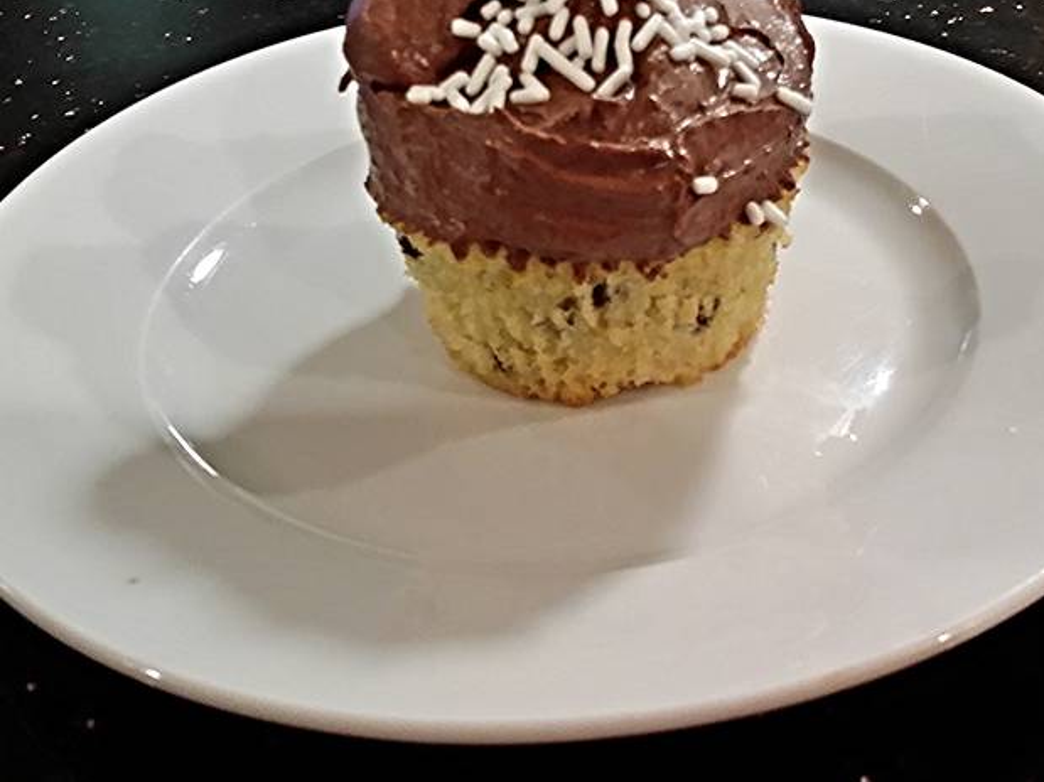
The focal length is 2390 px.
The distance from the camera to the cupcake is 33.9cm.
